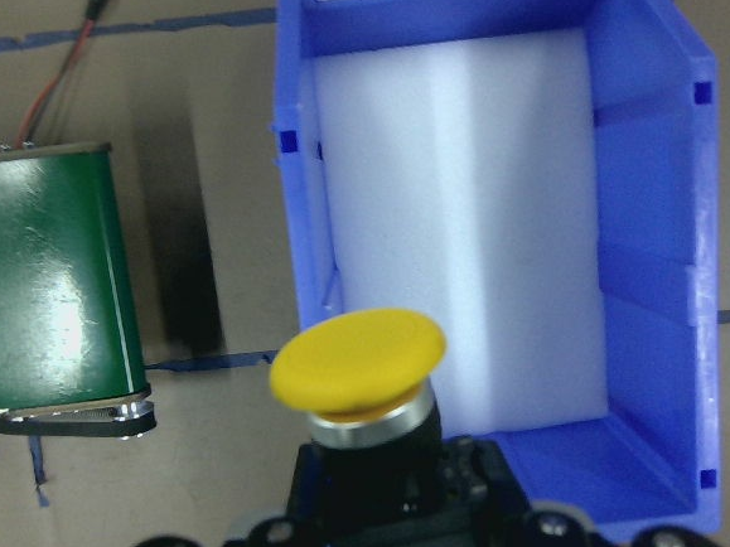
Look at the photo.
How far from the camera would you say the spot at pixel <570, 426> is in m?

The camera is 0.401 m from the spot at pixel <570, 426>.

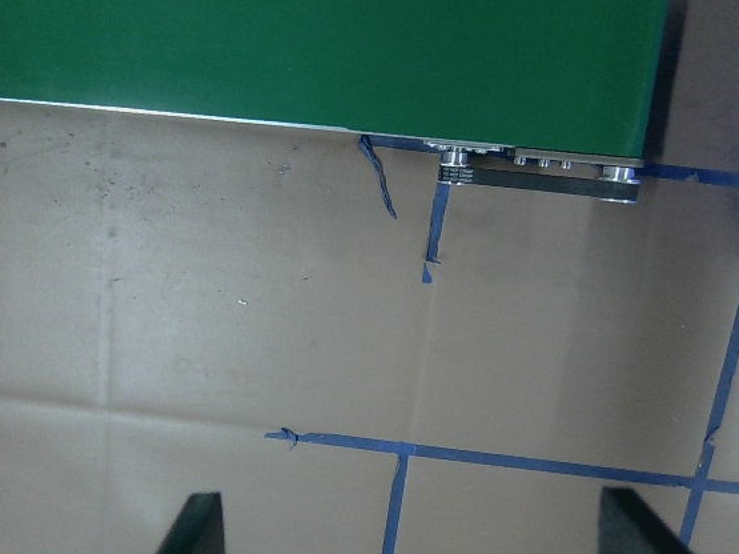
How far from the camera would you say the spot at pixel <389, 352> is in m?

The camera is 0.482 m from the spot at pixel <389, 352>.

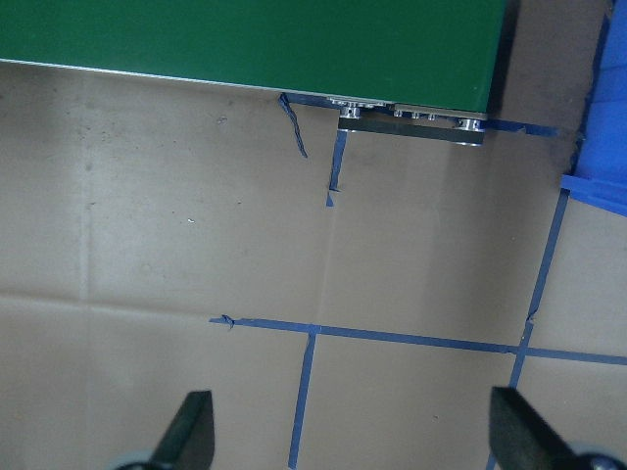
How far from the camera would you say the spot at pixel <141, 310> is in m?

The camera is 0.489 m from the spot at pixel <141, 310>.

